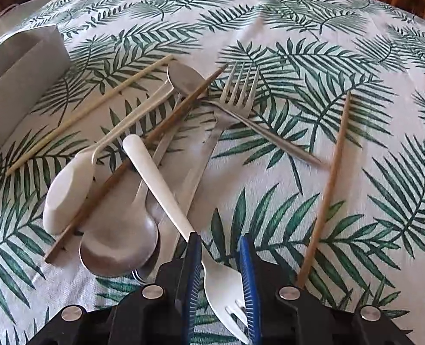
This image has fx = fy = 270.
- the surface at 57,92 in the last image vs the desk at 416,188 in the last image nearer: the desk at 416,188 in the last image
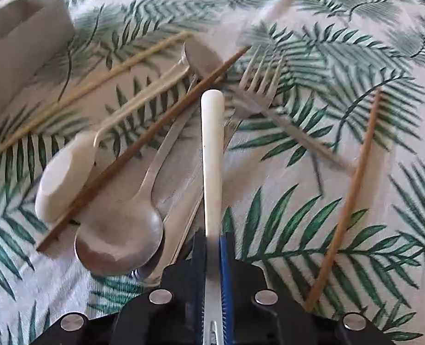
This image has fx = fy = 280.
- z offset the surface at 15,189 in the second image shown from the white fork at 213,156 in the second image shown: 30mm
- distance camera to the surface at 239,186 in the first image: 162mm
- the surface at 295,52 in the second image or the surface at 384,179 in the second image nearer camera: the surface at 384,179 in the second image
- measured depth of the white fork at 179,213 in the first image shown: 146mm
